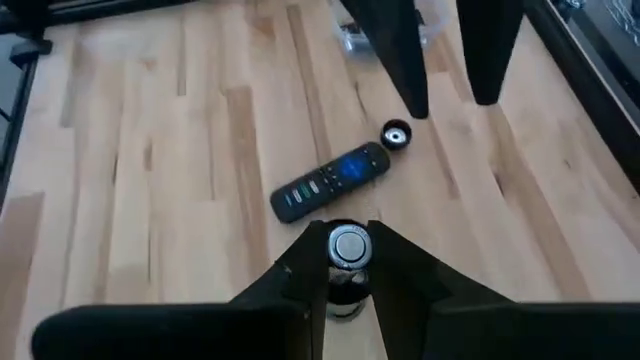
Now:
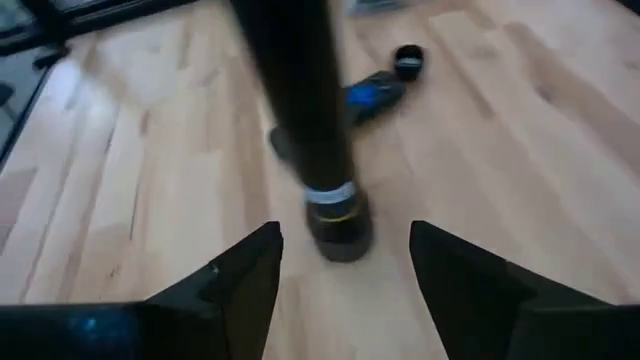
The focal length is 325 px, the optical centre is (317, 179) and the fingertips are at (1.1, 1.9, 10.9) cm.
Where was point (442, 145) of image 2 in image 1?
[414, 222]
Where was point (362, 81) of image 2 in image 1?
[354, 150]
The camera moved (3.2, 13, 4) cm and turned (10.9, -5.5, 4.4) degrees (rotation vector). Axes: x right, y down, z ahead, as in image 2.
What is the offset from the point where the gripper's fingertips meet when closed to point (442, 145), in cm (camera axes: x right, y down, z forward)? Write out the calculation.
Same point in image 1: (414, 222)
Lens distortion: small
Without the rotation = (414, 222) rotated by (-10.9, 5.5, -4.4) degrees = (460, 280)
Shift in y = 280 - 145 = 135 px
Pixels from centre = 280 - 179 = 101 px
Depth = (focal length * move down - pixels from centre * move ahead) / shift = (325 * 13 - 101 * 4) / 135 = (4225 - 404) / 135 = 3821 / 135 = 28.3 cm
Right of the camera = (x - centre x) * depth / focal length = (442 - 317) * 28.3 / 325 = 10.9 cm
Down from the camera = (y - centre y) * depth / focal length = (145 - 179) * 28.3 / 325 = -3.0 cm
From the fingertips = (right, down, depth) - fingertips = (10.9, -3.0, 28.3) - (1.1, 1.9, 10.9) = (9.8, -4.9, 17.4) cm
Between the fingers? no
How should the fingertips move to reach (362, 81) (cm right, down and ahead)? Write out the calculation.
Same point in image 1: (354, 150)
Lens distortion: small
Without the rotation = (354, 150) rotated by (-10.9, 5.5, -4.4) degrees = (386, 208)
Shift in y = 208 - 81 = 127 px
Pixels from centre = 208 - 179 = 29 px
Depth = (focal length * move down - pixels from centre * move ahead) / shift = (325 * 13 - 29 * 4) / 127 = (4225 - 116) / 127 = 4109 / 127 = 32.4 cm
Right of the camera = (x - centre x) * depth / focal length = (362 - 317) * 32.4 / 325 = 4.5 cm
Down from the camera = (y - centre y) * depth / focal length = (81 - 179) * 32.4 / 325 = -9.8 cm
From the fingertips = (right, down, depth) - fingertips = (4.5, -9.8, 32.4) - (1.1, 1.9, 10.9) = (3.4, -11.7, 21.5) cm
Between the fingers? no
